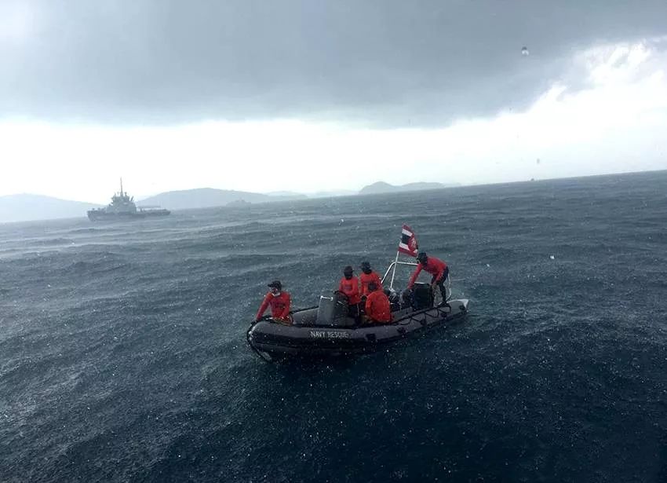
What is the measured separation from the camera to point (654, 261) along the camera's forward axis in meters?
20.3

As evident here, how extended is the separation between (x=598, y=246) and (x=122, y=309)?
3055 cm

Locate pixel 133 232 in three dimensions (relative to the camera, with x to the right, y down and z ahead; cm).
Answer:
(-3641, -157, 6500)

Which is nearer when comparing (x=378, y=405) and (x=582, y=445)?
(x=582, y=445)

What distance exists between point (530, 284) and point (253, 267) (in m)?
18.6

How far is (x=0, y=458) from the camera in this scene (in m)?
8.58

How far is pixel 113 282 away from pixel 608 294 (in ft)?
98.8

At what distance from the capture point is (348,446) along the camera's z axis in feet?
27.0

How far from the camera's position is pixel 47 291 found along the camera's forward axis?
2495 centimetres

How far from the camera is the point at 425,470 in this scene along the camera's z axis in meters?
7.41

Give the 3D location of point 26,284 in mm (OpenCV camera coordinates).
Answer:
(-23859, 3352, 27797)

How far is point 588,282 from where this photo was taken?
702 inches

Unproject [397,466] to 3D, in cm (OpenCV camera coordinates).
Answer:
(136, 476, 759)

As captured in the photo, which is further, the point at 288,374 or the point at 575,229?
the point at 575,229

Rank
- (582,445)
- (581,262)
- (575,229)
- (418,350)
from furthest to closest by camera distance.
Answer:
(575,229)
(581,262)
(418,350)
(582,445)

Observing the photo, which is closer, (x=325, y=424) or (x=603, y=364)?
(x=325, y=424)

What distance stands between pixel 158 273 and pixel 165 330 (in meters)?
13.6

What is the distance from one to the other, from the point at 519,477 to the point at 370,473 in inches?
115

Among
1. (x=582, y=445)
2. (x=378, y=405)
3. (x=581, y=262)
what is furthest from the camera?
(x=581, y=262)

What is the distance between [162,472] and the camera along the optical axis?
783 centimetres

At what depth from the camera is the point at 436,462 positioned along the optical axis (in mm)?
7590

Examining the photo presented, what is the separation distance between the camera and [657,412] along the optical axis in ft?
27.9

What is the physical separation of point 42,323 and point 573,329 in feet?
78.4
